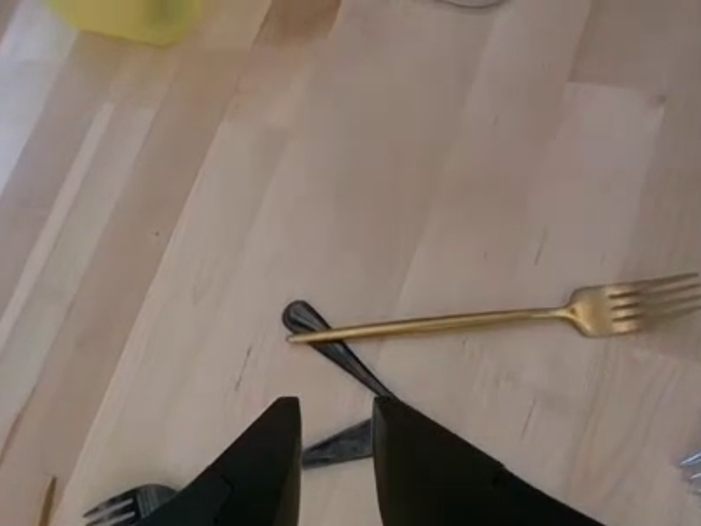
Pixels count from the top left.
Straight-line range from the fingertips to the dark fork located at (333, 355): one hundred eighty-five millimetres.
